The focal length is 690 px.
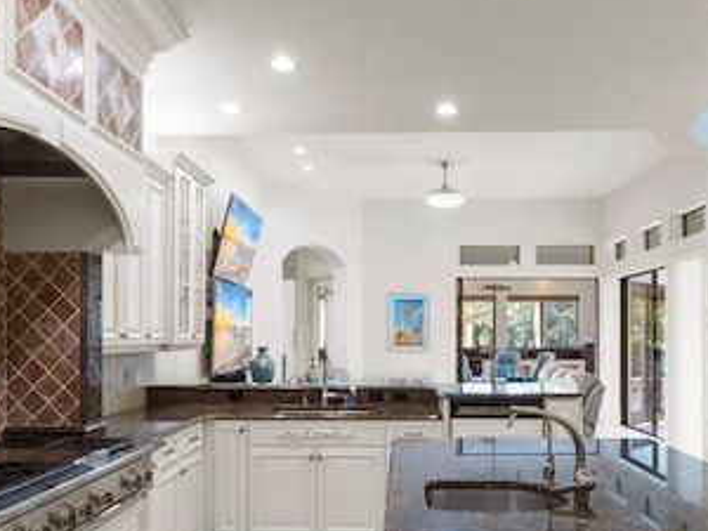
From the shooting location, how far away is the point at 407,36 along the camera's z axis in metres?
3.36

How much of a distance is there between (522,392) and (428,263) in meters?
5.02

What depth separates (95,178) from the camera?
266cm

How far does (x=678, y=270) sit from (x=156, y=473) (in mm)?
6514

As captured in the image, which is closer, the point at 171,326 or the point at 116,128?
the point at 116,128

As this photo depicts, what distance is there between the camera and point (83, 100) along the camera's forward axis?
270 cm

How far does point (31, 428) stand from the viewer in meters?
2.95

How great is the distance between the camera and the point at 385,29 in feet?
10.8

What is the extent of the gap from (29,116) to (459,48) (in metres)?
2.05

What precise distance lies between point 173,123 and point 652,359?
6.75 metres

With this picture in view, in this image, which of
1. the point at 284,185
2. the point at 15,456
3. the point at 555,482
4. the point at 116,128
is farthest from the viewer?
the point at 284,185

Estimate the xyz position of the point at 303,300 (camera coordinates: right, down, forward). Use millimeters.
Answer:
(-746, 567, 10456)

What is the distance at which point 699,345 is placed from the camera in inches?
280

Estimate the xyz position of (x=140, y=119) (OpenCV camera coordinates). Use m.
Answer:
(-0.98, -0.66, 3.32)

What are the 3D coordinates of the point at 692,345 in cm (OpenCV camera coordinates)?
(373, 89, 736)

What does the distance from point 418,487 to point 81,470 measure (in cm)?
113

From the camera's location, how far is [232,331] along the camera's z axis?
20.4 feet

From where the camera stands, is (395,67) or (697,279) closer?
(395,67)

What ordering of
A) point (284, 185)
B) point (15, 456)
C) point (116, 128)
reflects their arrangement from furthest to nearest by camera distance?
1. point (284, 185)
2. point (116, 128)
3. point (15, 456)

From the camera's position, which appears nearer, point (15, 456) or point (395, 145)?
point (15, 456)

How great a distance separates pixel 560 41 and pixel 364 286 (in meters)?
6.20

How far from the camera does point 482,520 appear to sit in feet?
5.51

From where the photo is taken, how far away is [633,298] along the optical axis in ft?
29.8
